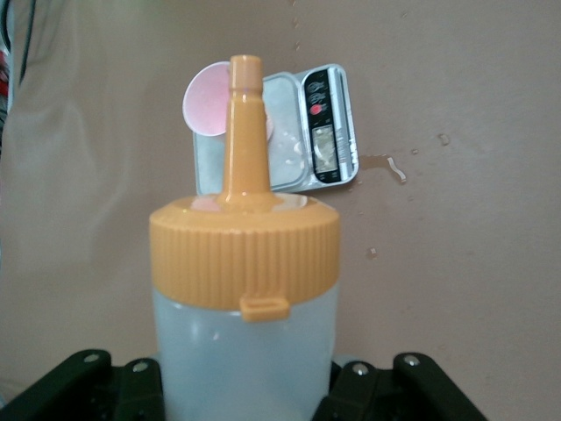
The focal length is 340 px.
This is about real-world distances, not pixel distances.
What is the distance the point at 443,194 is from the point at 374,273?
11.1 centimetres

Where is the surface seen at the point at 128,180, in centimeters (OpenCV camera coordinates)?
(-23.5, -4.8, 51.4)

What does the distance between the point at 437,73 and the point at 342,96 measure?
0.108 meters

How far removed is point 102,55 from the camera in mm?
574

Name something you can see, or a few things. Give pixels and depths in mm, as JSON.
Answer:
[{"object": "bottle", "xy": [244, 299], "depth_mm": 78}, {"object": "cup", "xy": [209, 99], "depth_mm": 343}]

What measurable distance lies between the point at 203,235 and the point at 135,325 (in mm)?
468

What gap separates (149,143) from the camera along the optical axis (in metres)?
0.510

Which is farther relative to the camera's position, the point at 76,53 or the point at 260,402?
the point at 76,53

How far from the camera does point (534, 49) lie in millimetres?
346

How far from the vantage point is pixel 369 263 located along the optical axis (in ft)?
1.228

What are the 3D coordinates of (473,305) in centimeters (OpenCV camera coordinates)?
(18.9, 9.3, 33.3)

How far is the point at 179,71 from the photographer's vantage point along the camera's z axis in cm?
50.9

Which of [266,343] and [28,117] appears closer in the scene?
[266,343]

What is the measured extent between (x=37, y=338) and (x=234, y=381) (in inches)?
24.12

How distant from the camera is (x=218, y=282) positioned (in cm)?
7.5

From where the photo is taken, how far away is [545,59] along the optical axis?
1.119 ft

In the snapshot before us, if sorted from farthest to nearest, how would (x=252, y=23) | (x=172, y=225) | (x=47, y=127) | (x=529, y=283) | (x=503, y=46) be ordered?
(x=47, y=127) > (x=252, y=23) > (x=503, y=46) > (x=529, y=283) > (x=172, y=225)

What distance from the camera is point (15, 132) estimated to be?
628 mm
